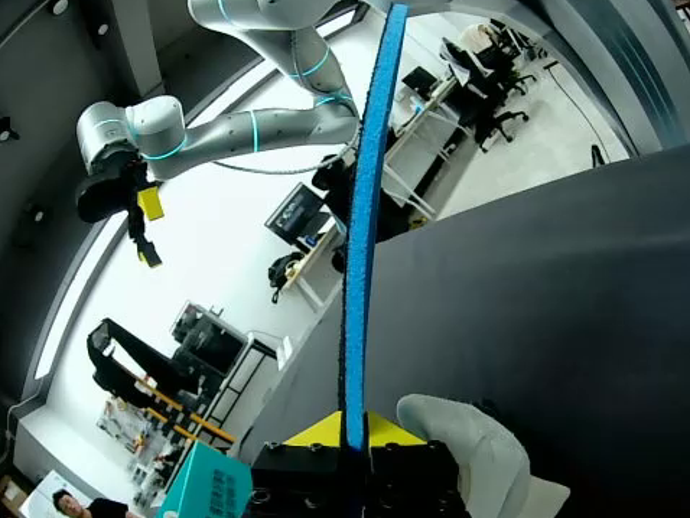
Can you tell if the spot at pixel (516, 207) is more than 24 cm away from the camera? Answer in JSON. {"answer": true}
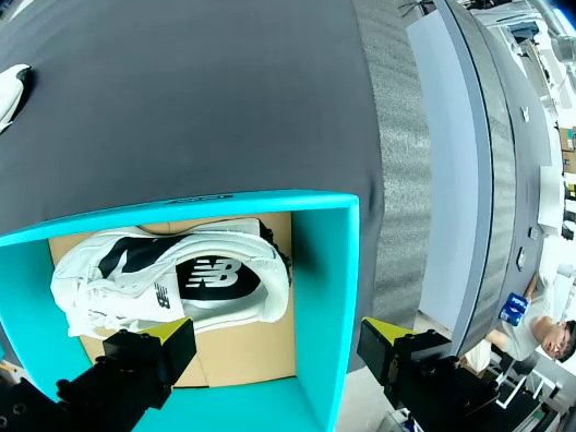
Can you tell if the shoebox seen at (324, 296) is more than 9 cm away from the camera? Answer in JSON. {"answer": true}
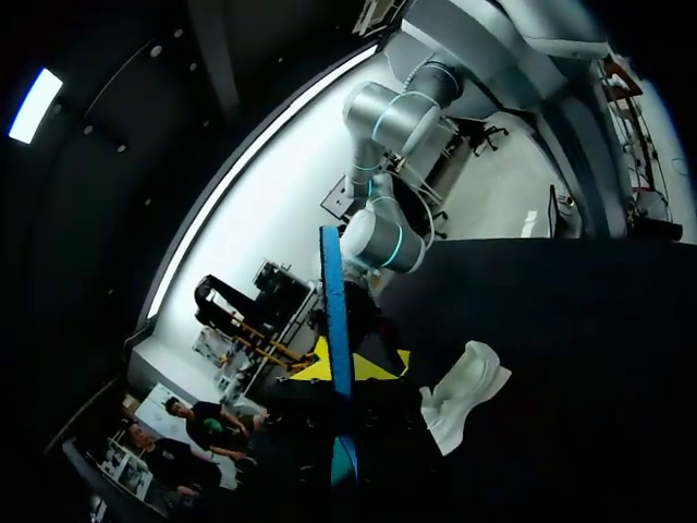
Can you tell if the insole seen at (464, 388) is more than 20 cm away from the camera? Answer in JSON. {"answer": true}
